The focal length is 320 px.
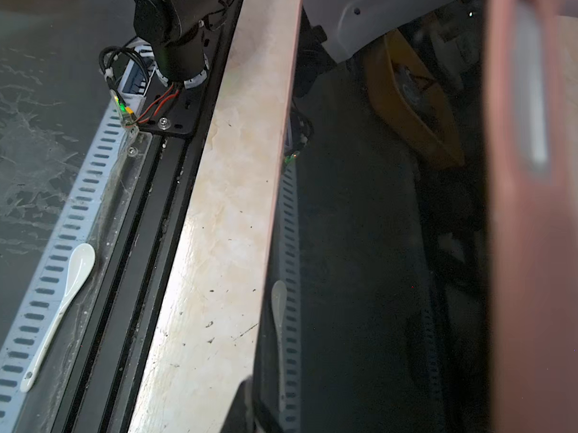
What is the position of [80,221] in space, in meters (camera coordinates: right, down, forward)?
(-0.227, 0.005, 0.340)

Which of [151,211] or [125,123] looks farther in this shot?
[125,123]

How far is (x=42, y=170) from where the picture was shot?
1.178 feet

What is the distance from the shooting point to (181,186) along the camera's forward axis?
0.371 meters

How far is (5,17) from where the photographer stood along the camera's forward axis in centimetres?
45.3

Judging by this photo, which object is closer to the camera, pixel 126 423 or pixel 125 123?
pixel 126 423

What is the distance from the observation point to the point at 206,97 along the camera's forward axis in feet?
1.399

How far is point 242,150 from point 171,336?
0.215 meters

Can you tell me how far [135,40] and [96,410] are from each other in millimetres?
441

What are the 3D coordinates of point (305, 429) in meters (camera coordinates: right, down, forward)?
(0.010, 0.121, 0.195)

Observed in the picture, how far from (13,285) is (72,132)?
0.179 meters

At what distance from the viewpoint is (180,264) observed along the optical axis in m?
0.335

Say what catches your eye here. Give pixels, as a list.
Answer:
- phone (370, 289)

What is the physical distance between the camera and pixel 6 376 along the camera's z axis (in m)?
0.277

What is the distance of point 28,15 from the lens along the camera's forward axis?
18.03 inches

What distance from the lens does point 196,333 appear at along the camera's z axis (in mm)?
310

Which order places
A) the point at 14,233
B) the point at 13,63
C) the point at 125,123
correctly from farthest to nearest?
1. the point at 13,63
2. the point at 125,123
3. the point at 14,233

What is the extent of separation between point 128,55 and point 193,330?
36.5cm
